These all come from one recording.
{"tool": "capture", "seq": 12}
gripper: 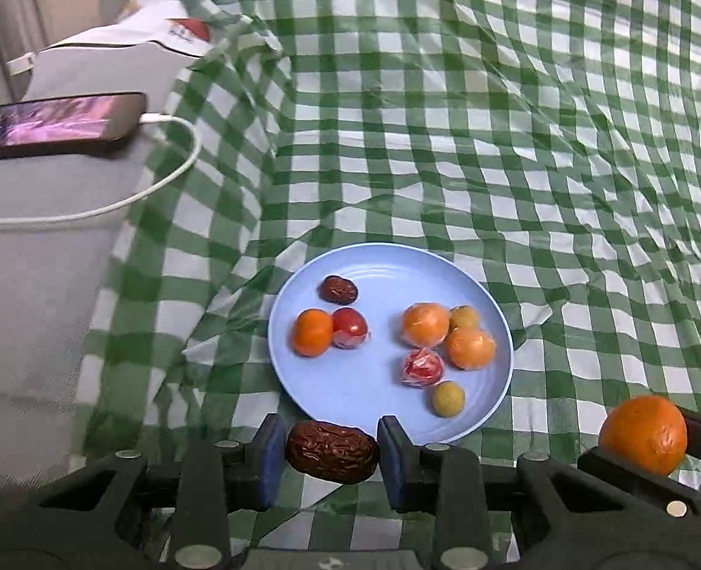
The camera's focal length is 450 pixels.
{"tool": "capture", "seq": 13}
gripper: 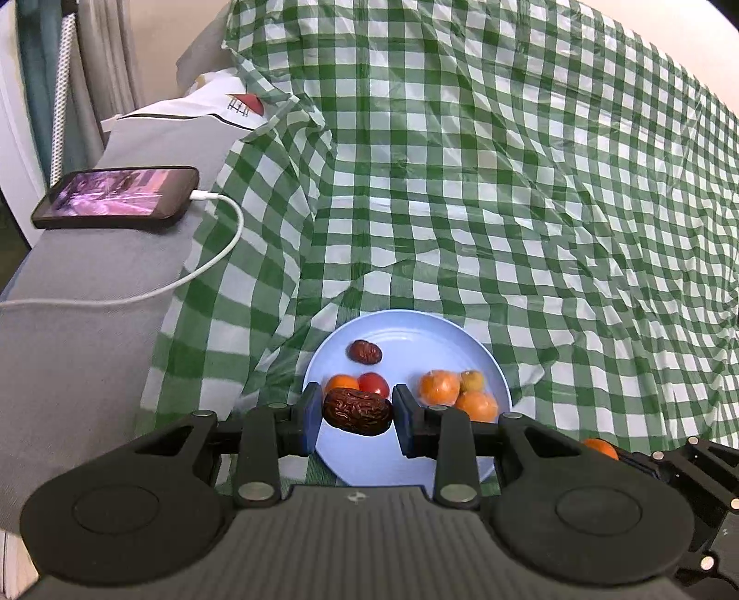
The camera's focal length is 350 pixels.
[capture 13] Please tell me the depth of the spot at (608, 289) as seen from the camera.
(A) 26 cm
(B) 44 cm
(B) 44 cm

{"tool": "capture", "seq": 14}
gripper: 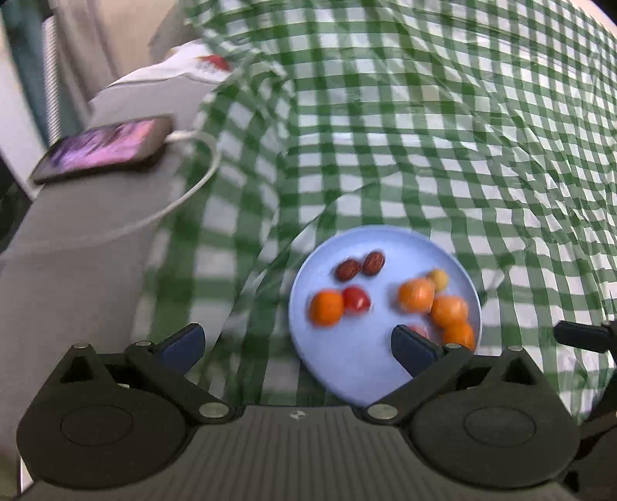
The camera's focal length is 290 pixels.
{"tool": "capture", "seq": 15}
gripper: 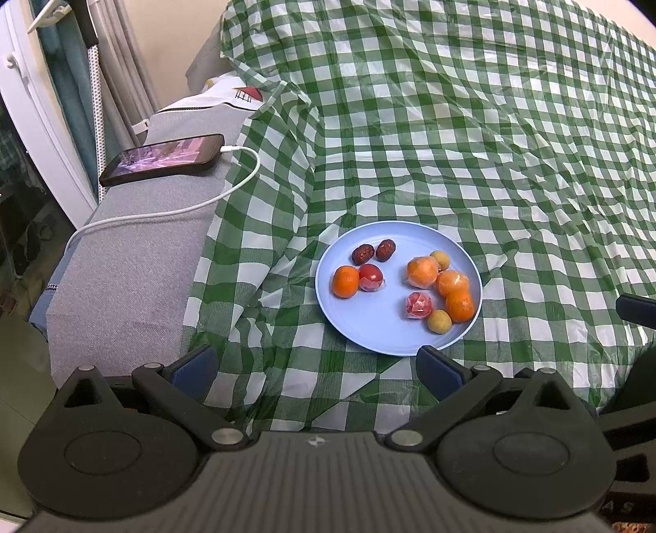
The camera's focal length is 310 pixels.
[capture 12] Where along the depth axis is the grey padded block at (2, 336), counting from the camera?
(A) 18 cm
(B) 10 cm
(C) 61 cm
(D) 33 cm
(A) 18 cm

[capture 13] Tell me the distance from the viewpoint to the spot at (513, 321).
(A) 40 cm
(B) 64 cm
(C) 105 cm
(A) 40 cm

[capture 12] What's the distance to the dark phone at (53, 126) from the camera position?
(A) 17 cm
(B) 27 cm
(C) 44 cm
(B) 27 cm

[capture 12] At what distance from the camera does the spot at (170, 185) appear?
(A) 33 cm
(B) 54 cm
(A) 33 cm

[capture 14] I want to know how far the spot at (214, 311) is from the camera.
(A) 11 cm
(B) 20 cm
(B) 20 cm

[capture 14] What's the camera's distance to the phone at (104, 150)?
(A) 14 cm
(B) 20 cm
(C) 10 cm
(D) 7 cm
(B) 20 cm

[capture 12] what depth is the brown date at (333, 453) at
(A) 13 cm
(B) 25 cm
(A) 13 cm

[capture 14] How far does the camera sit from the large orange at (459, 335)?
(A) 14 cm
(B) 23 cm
(B) 23 cm

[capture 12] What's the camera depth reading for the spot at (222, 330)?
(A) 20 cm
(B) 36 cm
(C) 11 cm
(B) 36 cm

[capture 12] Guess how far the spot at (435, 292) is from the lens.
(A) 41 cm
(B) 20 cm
(A) 41 cm

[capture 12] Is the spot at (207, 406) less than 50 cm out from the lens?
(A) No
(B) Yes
(B) Yes

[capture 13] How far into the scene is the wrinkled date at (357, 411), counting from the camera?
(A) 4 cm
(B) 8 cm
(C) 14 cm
(C) 14 cm

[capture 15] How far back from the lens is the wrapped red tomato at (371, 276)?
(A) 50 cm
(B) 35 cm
(B) 35 cm

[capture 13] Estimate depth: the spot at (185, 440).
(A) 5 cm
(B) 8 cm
(B) 8 cm

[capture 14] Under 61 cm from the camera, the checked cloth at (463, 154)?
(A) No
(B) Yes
(B) Yes

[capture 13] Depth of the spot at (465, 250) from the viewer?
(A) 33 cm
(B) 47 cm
(B) 47 cm

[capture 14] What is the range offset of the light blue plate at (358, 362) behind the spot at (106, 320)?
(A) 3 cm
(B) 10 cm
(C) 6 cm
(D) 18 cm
(B) 10 cm

